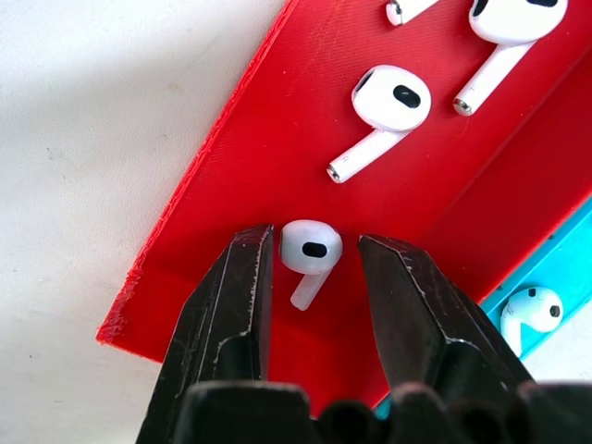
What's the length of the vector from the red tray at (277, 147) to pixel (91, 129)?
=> 4.7 cm.
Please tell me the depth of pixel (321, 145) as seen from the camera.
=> 9.6 cm.
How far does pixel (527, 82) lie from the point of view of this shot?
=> 9.5 cm.
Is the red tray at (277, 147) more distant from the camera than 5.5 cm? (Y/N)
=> Y.
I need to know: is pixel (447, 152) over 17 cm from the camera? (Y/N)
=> N.
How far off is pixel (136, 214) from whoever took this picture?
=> 10.0 cm.
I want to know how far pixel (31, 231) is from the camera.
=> 10.0 cm.
